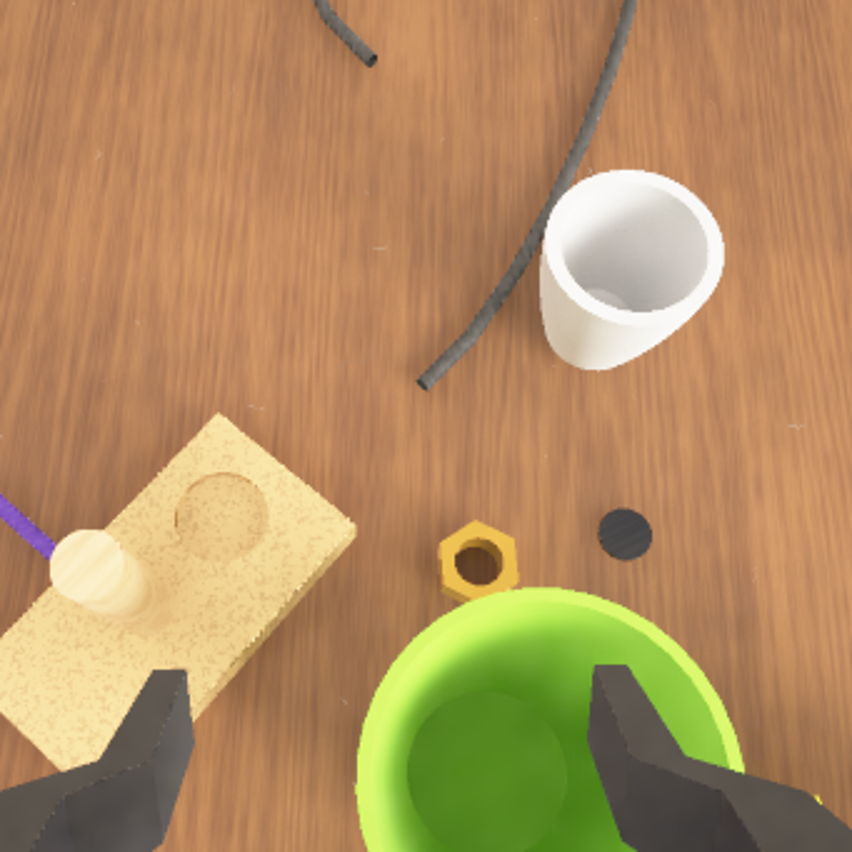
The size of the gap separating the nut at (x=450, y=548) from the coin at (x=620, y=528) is 3 cm.
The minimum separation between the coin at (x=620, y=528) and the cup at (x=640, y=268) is 5 cm.
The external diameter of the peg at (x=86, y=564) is 2 cm.
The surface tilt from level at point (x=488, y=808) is 0°.
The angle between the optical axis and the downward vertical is 22°.
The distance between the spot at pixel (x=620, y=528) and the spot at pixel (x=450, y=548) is 6 cm.
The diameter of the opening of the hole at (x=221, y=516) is 3 cm.
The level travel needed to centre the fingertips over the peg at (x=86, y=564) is 9 cm.
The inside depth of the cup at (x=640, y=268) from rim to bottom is 5 cm.
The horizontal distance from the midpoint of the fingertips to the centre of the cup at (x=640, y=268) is 17 cm.
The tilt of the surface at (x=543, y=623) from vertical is 7°.
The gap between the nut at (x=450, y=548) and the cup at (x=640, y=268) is 7 cm.
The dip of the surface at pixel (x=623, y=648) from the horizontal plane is 83°.
